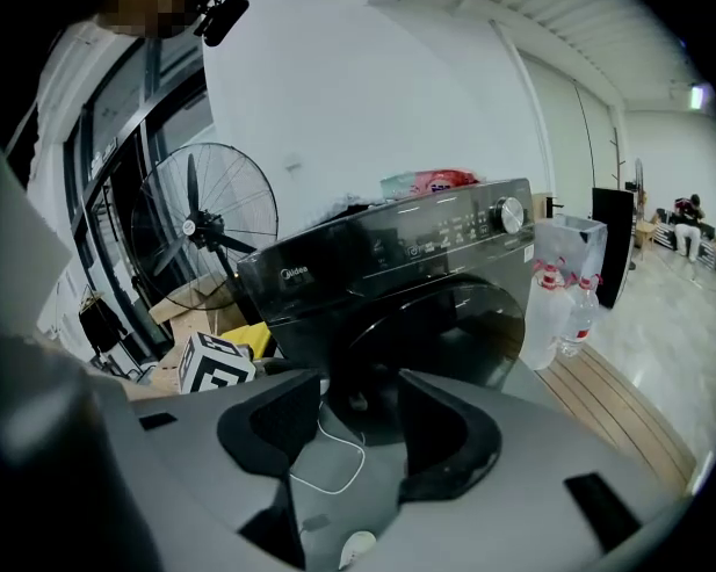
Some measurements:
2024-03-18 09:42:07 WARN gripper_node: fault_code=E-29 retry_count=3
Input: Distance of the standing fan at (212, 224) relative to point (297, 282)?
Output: 69.1 cm.
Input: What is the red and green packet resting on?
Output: The black washing machine
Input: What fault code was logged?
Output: The logged fault code was E-29.
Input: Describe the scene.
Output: A black Midea front-loading washing machine stands in a white-walled room, with a gripper's dark-padded jaws in front of it. A large black fan is to its left, and clear plastic bottles with red caps are to its right. In the background on the right, a person is sitting in a bright open area.
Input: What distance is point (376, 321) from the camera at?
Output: 26.7 cm.
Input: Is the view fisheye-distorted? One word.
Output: Yes
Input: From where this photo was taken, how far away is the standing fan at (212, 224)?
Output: 61.1 cm.
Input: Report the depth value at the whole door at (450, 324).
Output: 27.8 cm.
